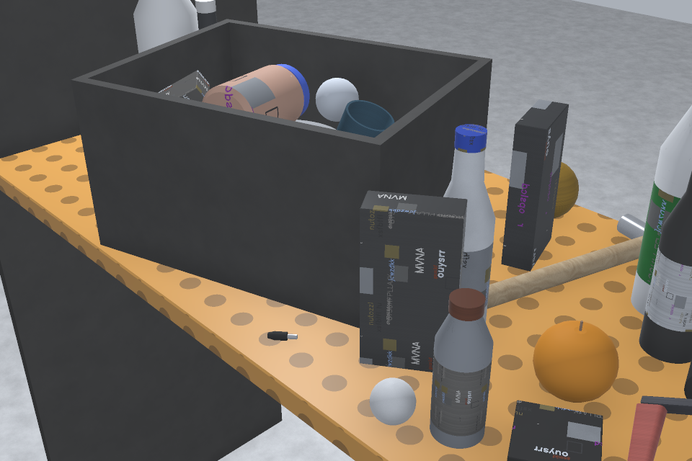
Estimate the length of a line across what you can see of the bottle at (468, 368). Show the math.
True size ≈ 4.8 cm
Edges: (433, 365), (490, 370)
Size in pixels = √((490 - 433)² + (370 - 365)²) = 57 px
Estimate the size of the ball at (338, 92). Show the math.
True size ≈ 5.4 cm
Edges: (321, 113), (349, 81)
Size in pixels = √((349 - 321)² + (113 - 81)²) = 43 px
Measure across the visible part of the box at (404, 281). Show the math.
True size ≈ 9.6 cm
Edges: (360, 278), (460, 285)
Size in pixels = √((460 - 360)² + (285 - 278)²) = 100 px
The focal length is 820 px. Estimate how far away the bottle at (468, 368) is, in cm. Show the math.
Distance from the camera = focal length · true size / size in pixels = 820 · 4.8 / 57 = 69.1 cm
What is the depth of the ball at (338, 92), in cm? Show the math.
Distance from the camera = focal length · true size / size in pixels = 820 · 5.4 / 43 = 103.0 cm
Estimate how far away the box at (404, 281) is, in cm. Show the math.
Distance from the camera = focal length · true size / size in pixels = 820 · 9.6 / 100 = 78.7 cm
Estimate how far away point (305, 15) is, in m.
5.41
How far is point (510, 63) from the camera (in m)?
4.50
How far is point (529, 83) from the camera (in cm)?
419.3
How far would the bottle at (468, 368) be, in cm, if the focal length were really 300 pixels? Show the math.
Distance from the camera = focal length · true size / size in pixels = 300 · 4.8 / 57 = 25.3 cm
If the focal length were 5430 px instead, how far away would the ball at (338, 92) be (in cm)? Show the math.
Distance from the camera = focal length · true size / size in pixels = 5430 · 5.4 / 43 = 681.9 cm
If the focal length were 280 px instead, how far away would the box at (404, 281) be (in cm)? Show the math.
Distance from the camera = focal length · true size / size in pixels = 280 · 9.6 / 100 = 26.9 cm
